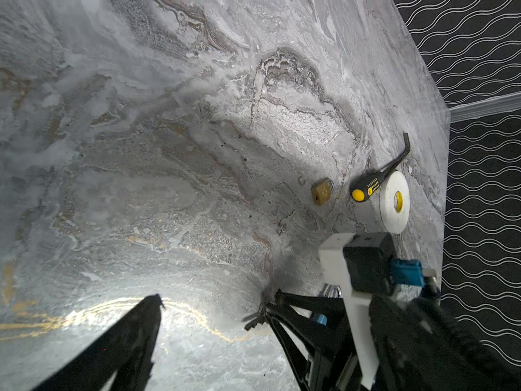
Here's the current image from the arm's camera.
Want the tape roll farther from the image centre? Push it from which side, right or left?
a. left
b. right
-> a
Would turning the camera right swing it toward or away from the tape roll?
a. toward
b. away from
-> a
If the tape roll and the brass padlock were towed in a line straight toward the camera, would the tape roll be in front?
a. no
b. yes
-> a
